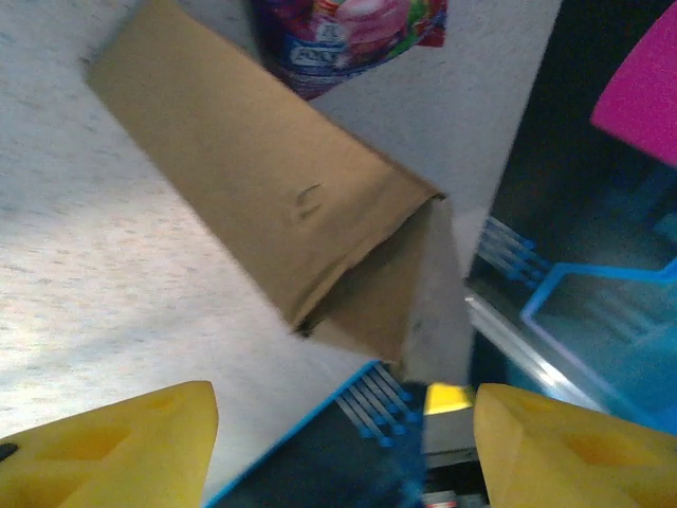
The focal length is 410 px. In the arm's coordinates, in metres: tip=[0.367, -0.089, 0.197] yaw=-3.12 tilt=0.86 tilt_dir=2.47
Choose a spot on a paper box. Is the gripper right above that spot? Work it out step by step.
Paper box: pixel (340, 232)
Where the gripper would land: (55, 66)
Error right in the image ≈ 0.028 m
Error up in the image ≈ 0.006 m, ignoring height (the point only appears below the landing spot because of the viewpoint)
Image right, in the arm's axes = (cos(yaw), sin(yaw)) = (cos(-3.12), sin(-3.12)) = (-1.000, -0.022)
Image up, in the arm's axes = (-sin(yaw), cos(yaw)) = (0.022, -1.000)
Move = error right * image right + error up * image up = 0.028 * (-1.000, -0.022) + 0.006 * (0.022, -1.000) = (-0.028, -0.007) m
Target = tip + move = (0.367, -0.089) + (-0.028, -0.007) = (0.339, -0.096) m
Length of the move = sqrt((-0.028)^2 + (-0.007)^2) = 0.029 m
Lined up (within 0.02 m)? 0.029 >= 0.02, so no
